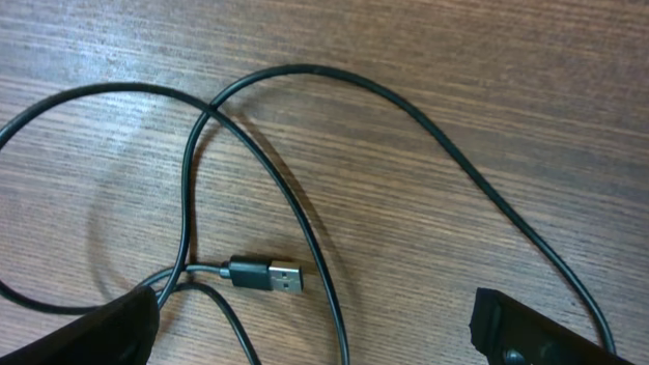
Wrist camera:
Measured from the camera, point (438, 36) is 13.0 cm away.
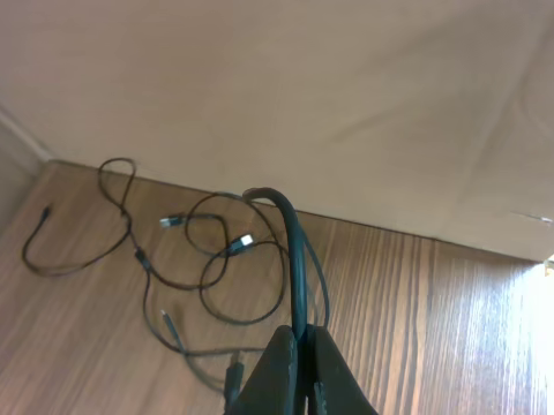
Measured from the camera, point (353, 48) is 27.8 cm away.
